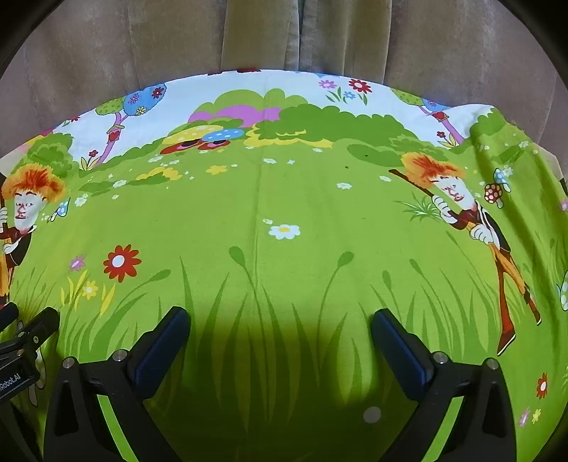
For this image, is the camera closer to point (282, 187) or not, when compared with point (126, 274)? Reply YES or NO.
NO
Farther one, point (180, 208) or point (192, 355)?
Point (180, 208) is deeper.
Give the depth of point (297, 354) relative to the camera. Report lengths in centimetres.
I'd say 10.1 cm.
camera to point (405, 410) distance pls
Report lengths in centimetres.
7.6 cm from the camera.
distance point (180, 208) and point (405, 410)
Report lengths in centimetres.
Close to 21.2 cm.
